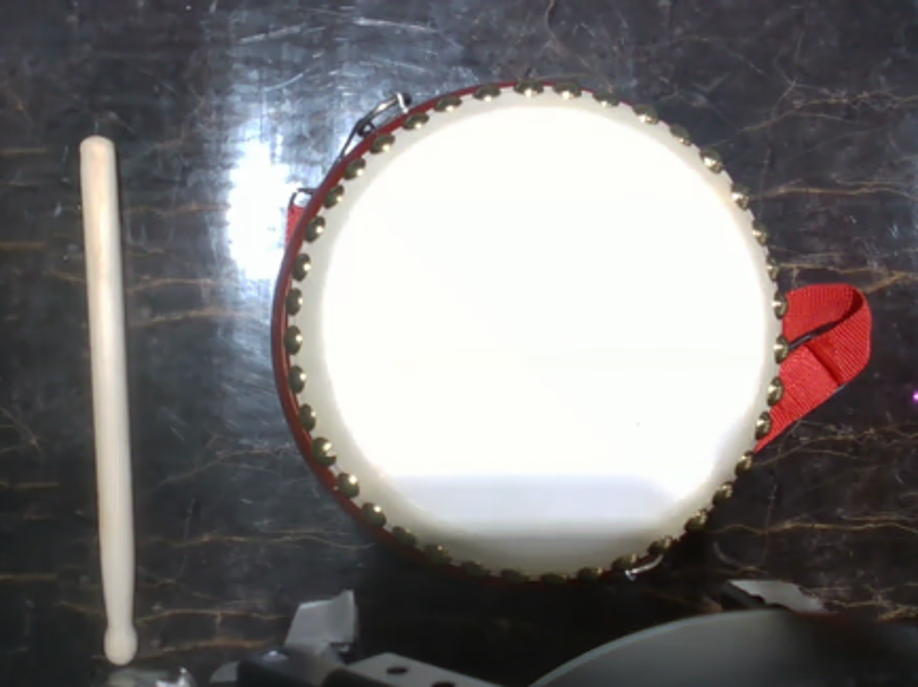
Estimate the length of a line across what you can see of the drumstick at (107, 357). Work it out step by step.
Physical size ≈ 23.0 cm
Opposite edges: (97, 137), (123, 663)
Size in the image = √((123 − 97)² + (663 − 137)²) = 527 px
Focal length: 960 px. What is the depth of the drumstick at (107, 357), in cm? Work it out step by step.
Depth = focal length × physical size ÷ size in the image = 960 × 23.0 ÷ 527 = 41.9 cm
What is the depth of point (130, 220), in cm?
42.5
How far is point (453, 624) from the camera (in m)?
0.43
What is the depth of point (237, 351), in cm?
42.5
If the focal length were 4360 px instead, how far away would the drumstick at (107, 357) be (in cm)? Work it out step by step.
Depth = focal length × physical size ÷ size in the image = 4360 × 23.0 ÷ 527 = 190.3 cm
